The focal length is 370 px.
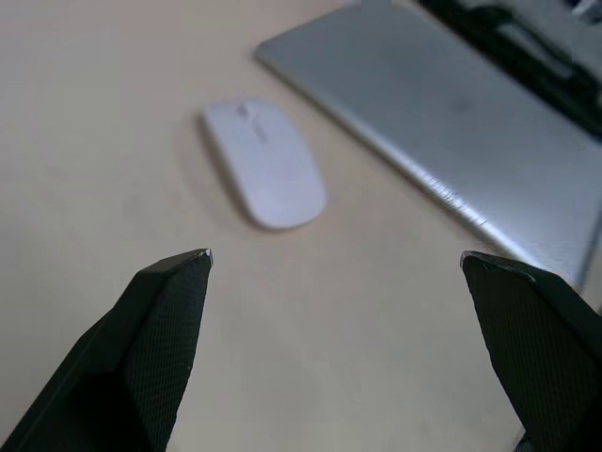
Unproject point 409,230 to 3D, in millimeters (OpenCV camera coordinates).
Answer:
(66, 3, 229)

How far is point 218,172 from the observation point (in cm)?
22.1

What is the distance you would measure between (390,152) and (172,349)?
0.227 m

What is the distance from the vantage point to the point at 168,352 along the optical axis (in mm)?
71

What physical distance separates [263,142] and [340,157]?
0.176 ft

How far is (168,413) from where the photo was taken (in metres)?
0.071

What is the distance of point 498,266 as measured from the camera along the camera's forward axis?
83 millimetres

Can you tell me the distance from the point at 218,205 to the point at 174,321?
13.8cm

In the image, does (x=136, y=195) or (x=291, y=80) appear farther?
(x=291, y=80)

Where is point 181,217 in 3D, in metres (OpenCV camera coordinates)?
(-0.065, -0.005, 0.198)

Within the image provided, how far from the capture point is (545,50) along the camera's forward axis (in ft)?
1.436

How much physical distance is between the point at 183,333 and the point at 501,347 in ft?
0.228

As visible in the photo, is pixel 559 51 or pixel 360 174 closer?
pixel 360 174

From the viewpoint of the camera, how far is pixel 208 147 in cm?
23.0

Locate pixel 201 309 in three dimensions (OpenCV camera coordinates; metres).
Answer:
(-0.026, 0.021, 0.095)

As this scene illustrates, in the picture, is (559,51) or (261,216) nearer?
(261,216)

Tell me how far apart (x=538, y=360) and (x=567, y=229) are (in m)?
0.244

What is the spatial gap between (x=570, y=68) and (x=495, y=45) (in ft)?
0.318

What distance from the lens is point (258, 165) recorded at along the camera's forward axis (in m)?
0.227

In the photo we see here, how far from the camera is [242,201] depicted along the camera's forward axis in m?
0.213

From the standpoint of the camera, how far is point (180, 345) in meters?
0.077

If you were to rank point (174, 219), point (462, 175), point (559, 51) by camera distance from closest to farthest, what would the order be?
point (174, 219)
point (462, 175)
point (559, 51)

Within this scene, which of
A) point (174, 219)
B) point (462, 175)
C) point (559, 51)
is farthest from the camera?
point (559, 51)
